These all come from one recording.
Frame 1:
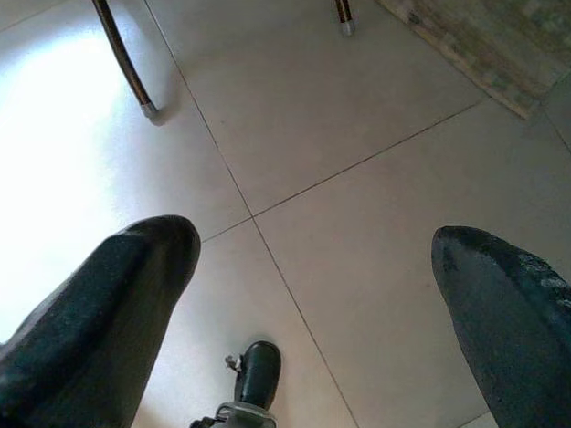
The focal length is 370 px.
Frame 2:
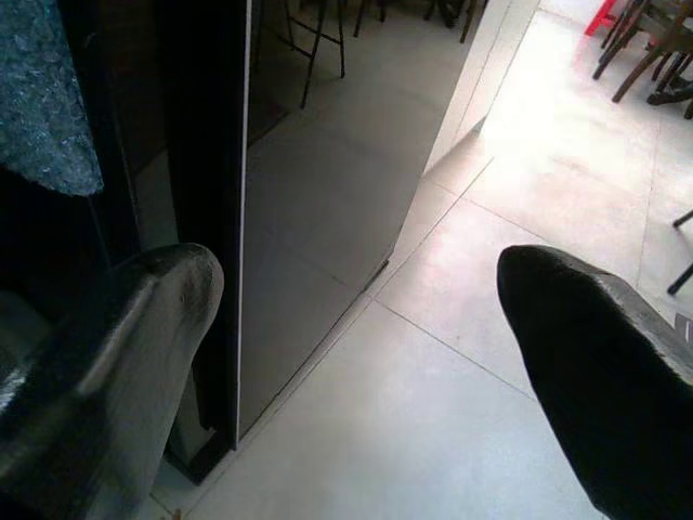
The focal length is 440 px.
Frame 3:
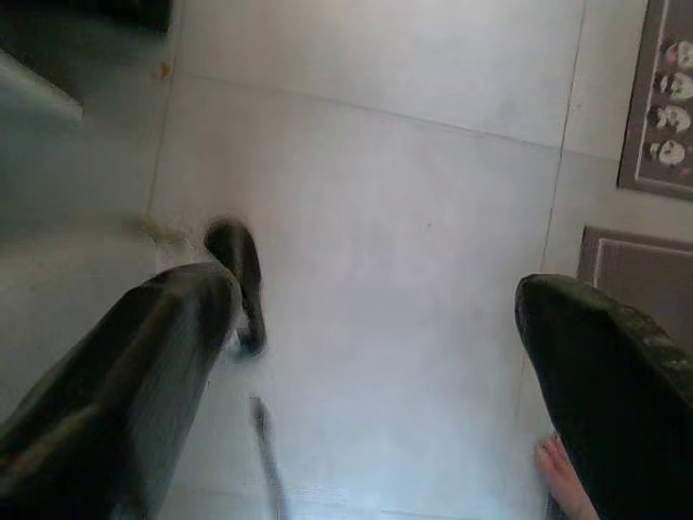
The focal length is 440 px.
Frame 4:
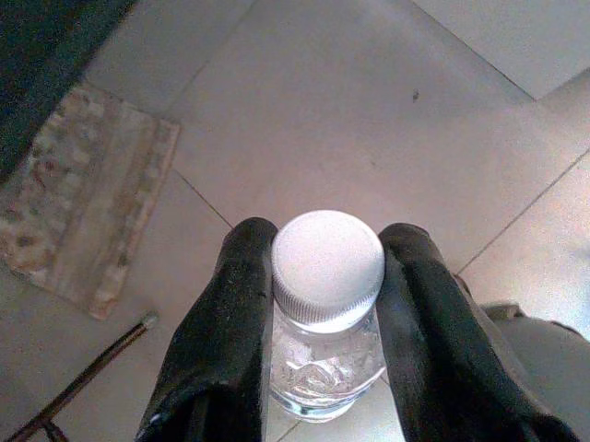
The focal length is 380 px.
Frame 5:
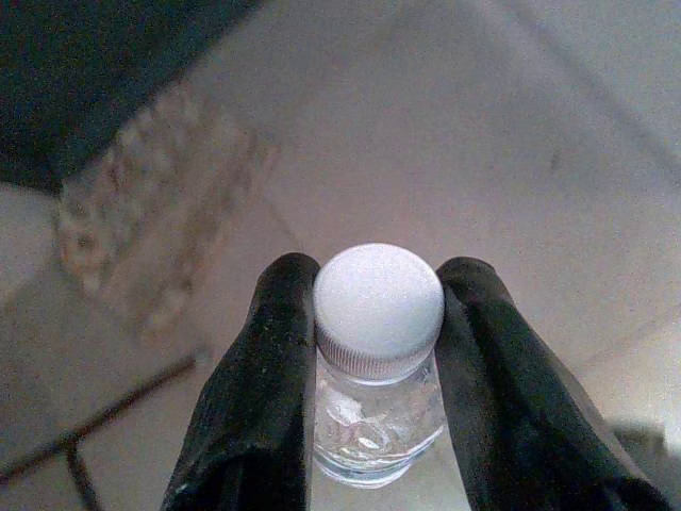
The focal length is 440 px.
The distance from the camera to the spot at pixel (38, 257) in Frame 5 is 817 mm.
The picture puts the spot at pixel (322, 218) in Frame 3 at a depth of 609 mm.
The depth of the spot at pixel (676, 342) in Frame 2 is 61 mm.
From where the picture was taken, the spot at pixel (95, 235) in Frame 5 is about 796 mm away.
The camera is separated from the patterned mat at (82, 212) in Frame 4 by 748 mm.
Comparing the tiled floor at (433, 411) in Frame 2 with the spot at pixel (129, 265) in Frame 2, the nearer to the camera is the spot at pixel (129, 265) in Frame 2.
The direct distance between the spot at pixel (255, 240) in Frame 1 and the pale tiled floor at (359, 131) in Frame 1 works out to 290 mm.
